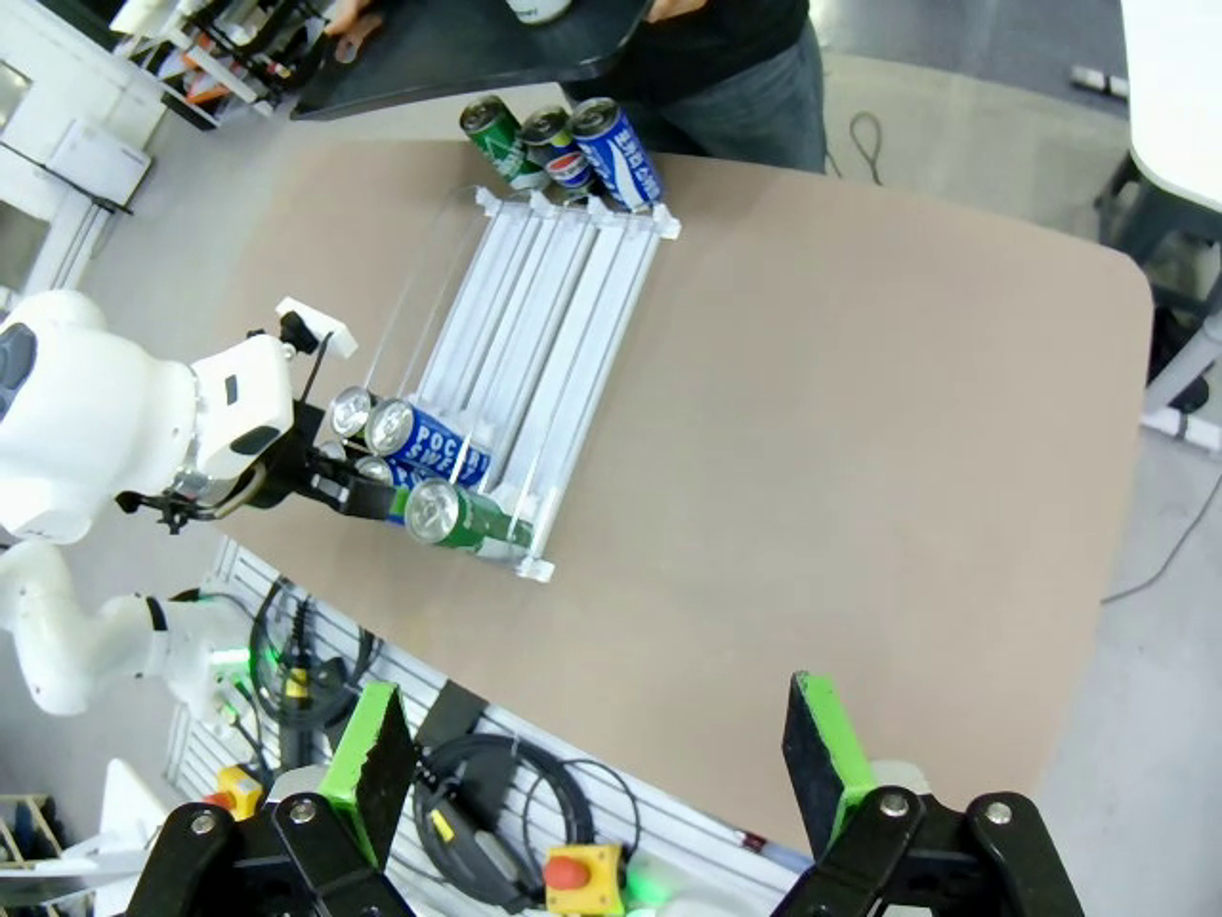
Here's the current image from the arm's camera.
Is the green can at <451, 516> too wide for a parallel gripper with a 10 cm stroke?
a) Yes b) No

b

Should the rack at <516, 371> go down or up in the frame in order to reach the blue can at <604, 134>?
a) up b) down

a

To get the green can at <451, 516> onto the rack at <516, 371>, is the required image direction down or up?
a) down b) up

b

